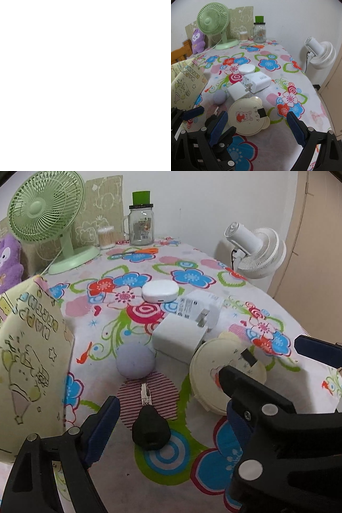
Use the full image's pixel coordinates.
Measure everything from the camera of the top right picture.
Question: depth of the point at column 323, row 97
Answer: 96 cm

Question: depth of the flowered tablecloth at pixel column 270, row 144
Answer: 12 cm

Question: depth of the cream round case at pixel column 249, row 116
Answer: 14 cm

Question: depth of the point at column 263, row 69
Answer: 27 cm

